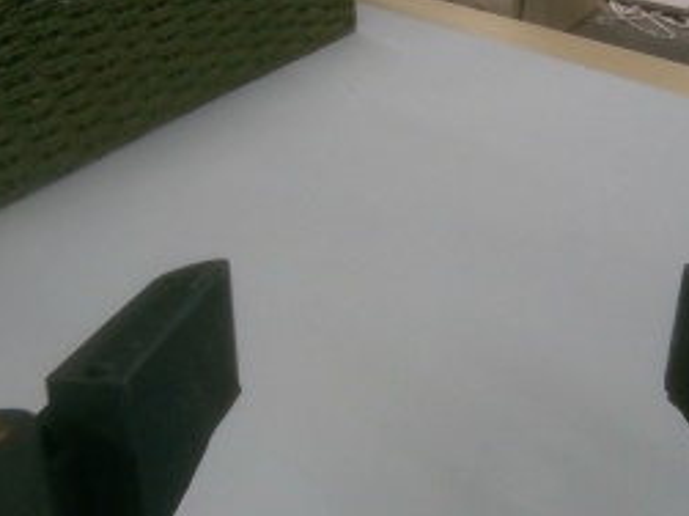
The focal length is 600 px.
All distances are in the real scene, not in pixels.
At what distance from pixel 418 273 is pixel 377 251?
0.03 meters

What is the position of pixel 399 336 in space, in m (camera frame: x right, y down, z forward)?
(0.027, 0.037, 0.283)

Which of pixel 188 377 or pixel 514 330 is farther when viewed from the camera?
pixel 514 330

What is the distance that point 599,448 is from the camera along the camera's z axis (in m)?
0.23

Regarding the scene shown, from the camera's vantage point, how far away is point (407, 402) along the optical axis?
256 millimetres

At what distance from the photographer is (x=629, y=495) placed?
0.21 metres

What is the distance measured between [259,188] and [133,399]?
31.8cm

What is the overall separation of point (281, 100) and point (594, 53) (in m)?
0.28

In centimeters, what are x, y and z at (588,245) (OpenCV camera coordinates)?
(13.3, -0.7, 31.4)

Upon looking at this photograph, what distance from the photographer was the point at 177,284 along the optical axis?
3.57 inches

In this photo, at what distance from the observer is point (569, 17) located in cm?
201.0

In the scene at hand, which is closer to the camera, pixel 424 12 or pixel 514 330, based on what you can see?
pixel 514 330

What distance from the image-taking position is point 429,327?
0.28 m

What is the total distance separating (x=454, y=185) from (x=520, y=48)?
0.804 feet

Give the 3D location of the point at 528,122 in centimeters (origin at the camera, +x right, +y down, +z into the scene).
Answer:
(13.0, -9.6, 40.9)

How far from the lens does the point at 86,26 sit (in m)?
0.38

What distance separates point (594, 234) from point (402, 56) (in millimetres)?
256

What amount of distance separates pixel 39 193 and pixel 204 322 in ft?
1.17

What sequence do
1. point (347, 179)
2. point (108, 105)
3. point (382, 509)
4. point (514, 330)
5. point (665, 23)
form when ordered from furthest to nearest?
point (665, 23)
point (108, 105)
point (347, 179)
point (514, 330)
point (382, 509)

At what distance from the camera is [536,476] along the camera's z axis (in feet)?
0.74

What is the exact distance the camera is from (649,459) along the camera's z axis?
0.734 ft

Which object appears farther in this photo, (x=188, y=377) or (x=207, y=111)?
(x=207, y=111)

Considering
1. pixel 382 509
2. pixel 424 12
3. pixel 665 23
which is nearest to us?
pixel 382 509
